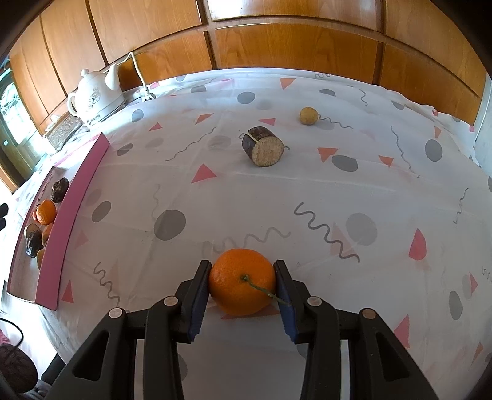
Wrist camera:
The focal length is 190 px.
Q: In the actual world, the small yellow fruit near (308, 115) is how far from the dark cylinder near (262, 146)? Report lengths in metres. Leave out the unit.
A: 0.108
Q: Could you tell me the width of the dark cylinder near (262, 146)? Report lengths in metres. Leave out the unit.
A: 0.043
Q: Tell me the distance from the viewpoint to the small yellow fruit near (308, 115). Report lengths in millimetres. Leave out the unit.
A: 215
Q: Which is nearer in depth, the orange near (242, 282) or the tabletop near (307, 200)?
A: orange
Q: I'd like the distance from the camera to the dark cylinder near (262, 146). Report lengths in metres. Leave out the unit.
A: 0.167
